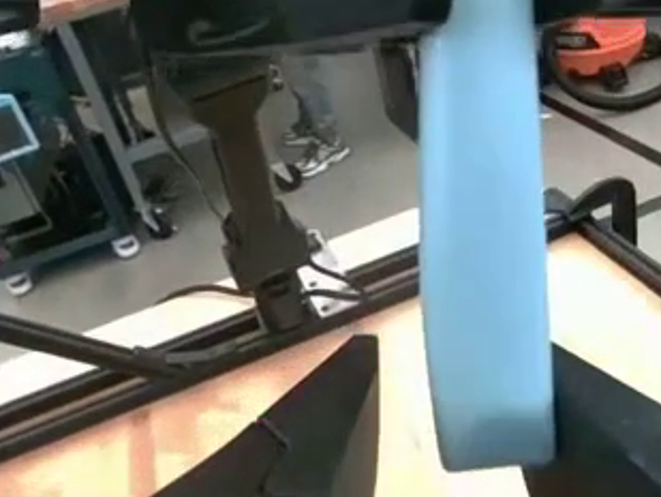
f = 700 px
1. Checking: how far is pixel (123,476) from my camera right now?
0.688 m
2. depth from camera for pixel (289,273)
0.772 m
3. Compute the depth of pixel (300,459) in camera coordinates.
0.066 m
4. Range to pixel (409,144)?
3.210 m
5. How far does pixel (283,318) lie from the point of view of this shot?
0.782 m
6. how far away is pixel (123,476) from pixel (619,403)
0.685 m
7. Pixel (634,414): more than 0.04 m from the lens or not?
Yes
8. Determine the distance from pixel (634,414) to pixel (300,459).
0.037 m
